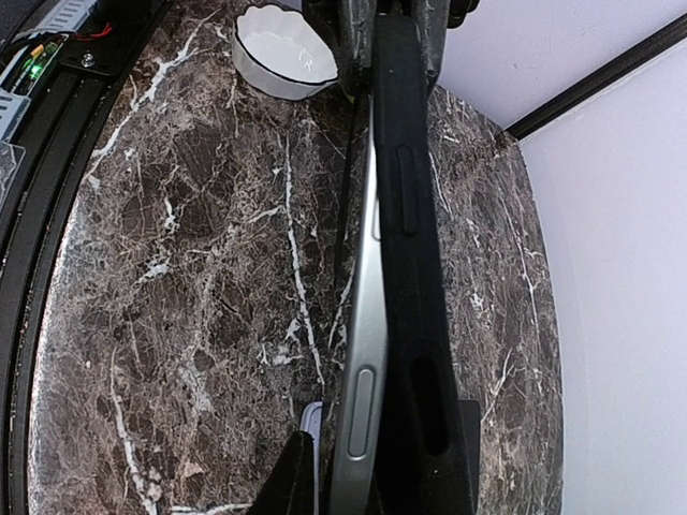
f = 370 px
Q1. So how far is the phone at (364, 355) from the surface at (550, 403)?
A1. around 58.0 centimetres

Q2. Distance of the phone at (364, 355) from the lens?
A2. around 6.8 centimetres

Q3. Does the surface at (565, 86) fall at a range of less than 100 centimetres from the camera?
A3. yes

